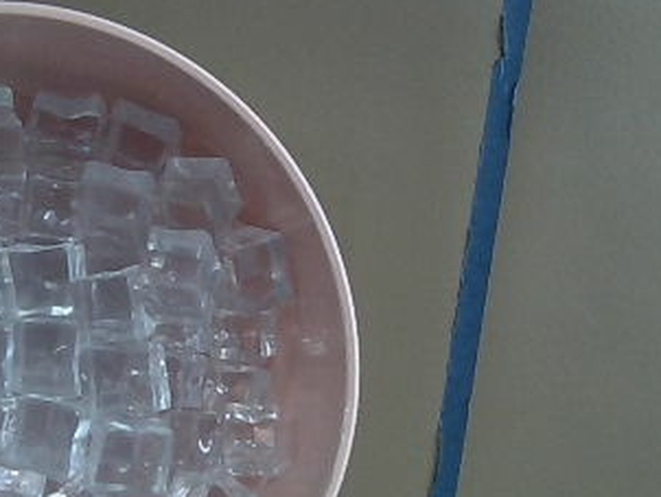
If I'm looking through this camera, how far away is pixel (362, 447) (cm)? About 37.6 cm.
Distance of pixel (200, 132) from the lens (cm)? About 32.4 cm.
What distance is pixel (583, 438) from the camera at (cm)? About 37.8 cm.
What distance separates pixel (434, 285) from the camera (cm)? About 37.6 cm.
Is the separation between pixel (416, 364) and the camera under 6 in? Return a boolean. False
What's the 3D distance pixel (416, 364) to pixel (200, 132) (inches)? About 4.7 in.
